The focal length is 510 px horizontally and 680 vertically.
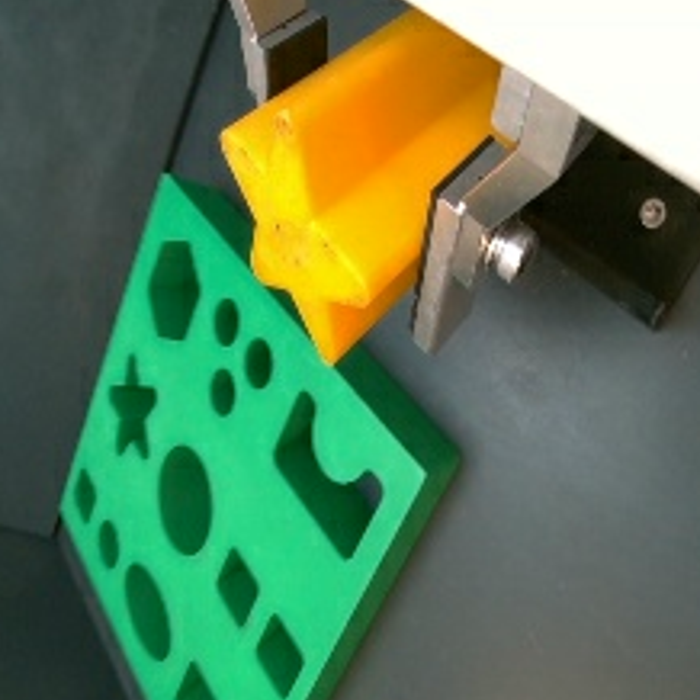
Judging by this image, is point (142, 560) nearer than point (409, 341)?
No

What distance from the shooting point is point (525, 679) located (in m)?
0.256

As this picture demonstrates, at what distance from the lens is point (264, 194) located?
13.5cm

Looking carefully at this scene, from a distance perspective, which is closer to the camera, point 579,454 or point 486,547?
point 579,454

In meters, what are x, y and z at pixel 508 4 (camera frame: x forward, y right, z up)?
(0.072, 0.023, 0.037)

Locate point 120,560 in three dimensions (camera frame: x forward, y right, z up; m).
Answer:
(0.353, -0.165, -0.113)

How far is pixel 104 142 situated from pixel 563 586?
1.254 feet

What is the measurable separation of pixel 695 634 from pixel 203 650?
258 millimetres

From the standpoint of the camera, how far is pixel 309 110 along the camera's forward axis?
0.400ft

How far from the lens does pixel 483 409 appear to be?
0.268 m

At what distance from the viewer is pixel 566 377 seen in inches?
9.71

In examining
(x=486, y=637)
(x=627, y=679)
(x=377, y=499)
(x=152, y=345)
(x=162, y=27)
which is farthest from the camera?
(x=162, y=27)

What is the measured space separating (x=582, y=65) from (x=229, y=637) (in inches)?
11.61

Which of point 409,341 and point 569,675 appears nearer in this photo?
point 569,675

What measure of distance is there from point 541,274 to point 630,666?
141mm

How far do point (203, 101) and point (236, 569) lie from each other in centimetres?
26.0

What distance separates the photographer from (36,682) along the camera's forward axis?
0.409m

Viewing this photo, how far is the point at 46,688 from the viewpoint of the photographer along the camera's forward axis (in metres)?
0.408

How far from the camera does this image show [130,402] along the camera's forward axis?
36.8 centimetres

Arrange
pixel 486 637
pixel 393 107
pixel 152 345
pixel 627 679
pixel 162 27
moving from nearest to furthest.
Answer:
pixel 393 107 → pixel 627 679 → pixel 486 637 → pixel 152 345 → pixel 162 27

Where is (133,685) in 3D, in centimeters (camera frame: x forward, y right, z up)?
(42.4, -18.7, -21.7)

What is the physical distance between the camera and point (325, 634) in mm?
260

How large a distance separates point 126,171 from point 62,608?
1.007 ft
